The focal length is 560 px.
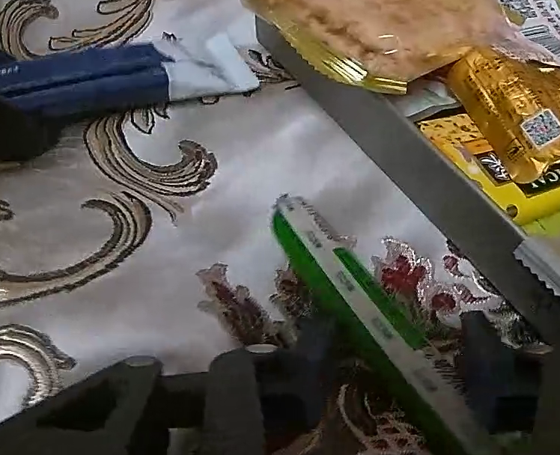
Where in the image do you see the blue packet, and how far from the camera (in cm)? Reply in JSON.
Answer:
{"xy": [94, 78], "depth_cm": 20.6}

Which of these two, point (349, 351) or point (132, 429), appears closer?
point (132, 429)

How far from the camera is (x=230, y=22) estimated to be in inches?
10.27

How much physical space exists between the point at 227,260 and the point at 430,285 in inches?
2.67

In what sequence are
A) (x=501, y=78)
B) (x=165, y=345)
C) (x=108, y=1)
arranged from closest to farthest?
1. (x=165, y=345)
2. (x=501, y=78)
3. (x=108, y=1)

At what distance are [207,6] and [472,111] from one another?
0.144 meters

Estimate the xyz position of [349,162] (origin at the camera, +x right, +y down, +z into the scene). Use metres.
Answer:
(0.026, -0.025, 0.212)

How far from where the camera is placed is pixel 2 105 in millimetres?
169

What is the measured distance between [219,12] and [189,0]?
0.018 m

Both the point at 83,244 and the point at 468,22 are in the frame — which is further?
the point at 468,22

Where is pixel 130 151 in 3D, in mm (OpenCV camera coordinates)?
(-59, -28, 212)

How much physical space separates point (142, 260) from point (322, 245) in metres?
0.056

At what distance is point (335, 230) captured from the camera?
19.5cm

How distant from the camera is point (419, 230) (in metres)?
0.191

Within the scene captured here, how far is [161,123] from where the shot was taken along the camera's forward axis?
0.740ft

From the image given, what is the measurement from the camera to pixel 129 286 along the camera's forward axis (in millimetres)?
158

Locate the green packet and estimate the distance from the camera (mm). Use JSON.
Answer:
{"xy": [386, 322], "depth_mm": 146}

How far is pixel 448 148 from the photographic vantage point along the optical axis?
19.9 cm

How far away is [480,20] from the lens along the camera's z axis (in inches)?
8.32
